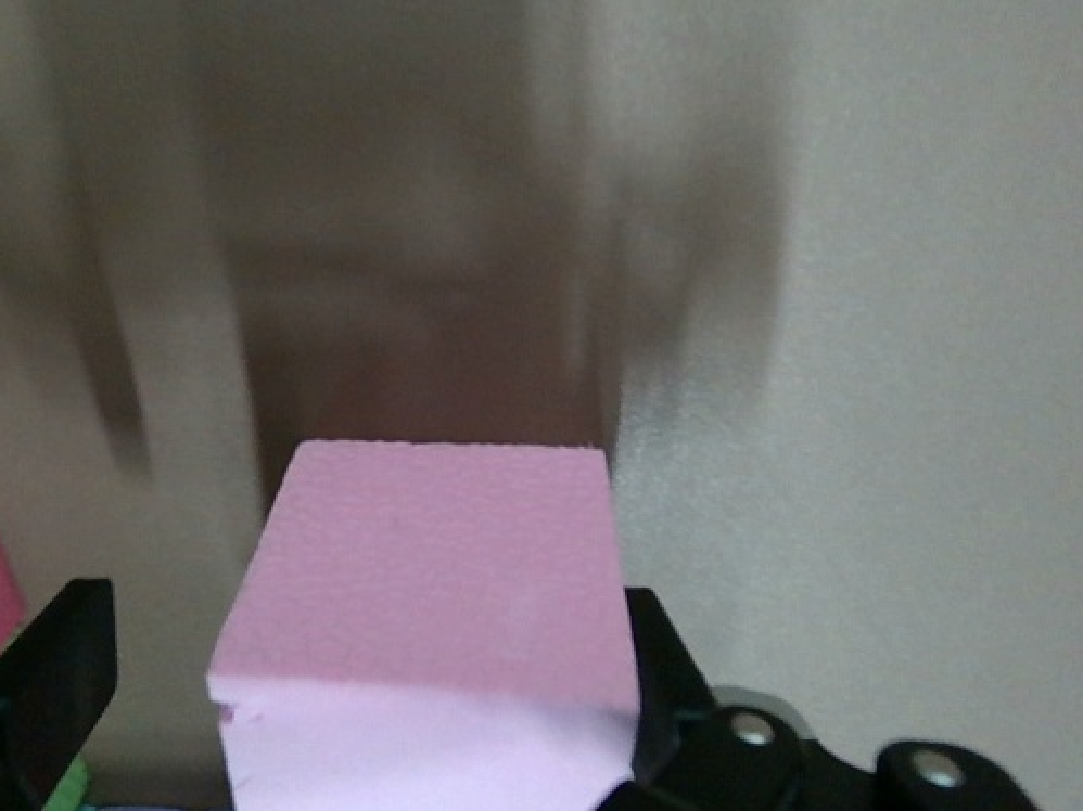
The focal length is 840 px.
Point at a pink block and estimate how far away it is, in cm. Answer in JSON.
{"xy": [422, 662], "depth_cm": 11.9}
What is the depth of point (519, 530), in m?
0.14
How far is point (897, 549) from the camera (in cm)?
16.6
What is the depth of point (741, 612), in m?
0.18
